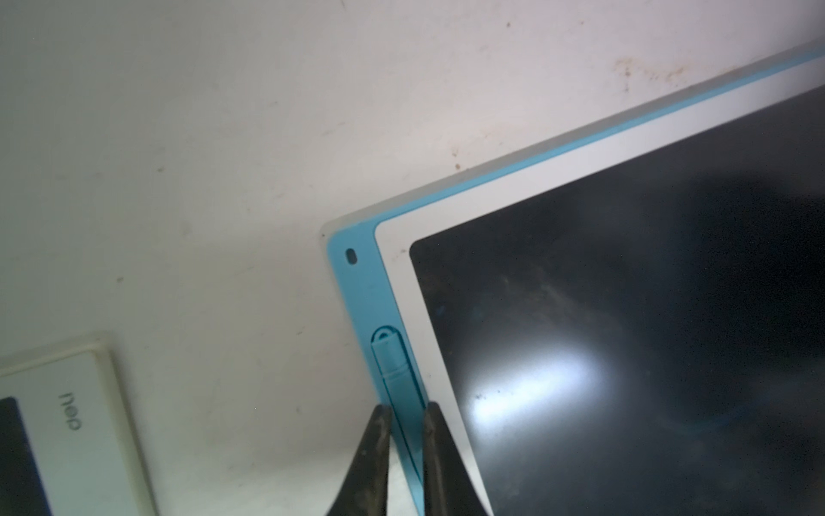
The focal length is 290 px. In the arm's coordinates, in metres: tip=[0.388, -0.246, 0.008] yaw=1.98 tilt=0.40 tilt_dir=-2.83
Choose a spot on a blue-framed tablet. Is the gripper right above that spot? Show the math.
Blue-framed tablet: at (585, 293)
Spot straight below the gripper: (408, 417)
Gap right in the picture ~ 0.058 m
Gap up in the picture ~ 0.039 m
Picture right, in the arm's axes = (cos(yaw), sin(yaw)) = (cos(1.98), sin(1.98)) = (-0.398, 0.917)
Picture up, in the arm's axes = (-sin(yaw), cos(yaw)) = (-0.917, -0.398)
Move = gap right * picture right + gap up * picture up = 0.058 * (-0.398, 0.917) + 0.039 * (-0.917, -0.398) = (-0.059, 0.038) m
Goal = tip + move = (0.388, -0.246) + (-0.059, 0.038) = (0.329, -0.208) m
Distance to move = sqrt((-0.059)**2 + 0.038**2) = 0.070 m
Lined up (within 0.02 m)? 0.070 >= 0.02, so no
